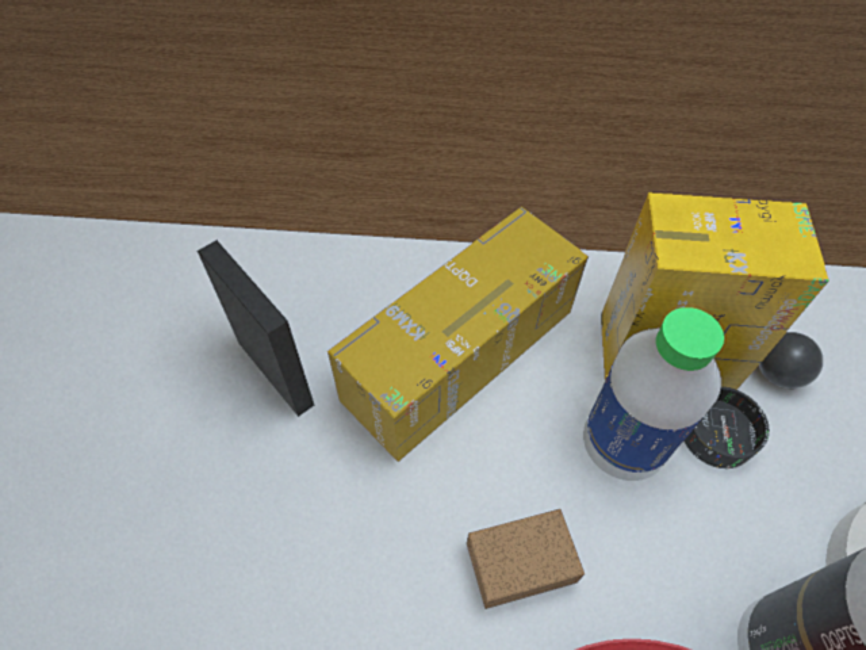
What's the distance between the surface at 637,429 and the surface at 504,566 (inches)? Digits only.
4.3

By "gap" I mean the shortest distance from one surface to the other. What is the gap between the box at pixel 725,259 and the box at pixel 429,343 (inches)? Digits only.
0.9

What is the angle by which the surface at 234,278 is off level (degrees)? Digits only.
0

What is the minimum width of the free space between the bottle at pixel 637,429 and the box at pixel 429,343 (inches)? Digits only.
2.5

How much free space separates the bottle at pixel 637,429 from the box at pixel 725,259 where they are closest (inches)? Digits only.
0.6

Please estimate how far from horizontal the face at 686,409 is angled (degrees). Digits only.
60

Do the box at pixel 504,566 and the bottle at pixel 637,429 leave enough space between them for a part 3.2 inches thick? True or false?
false

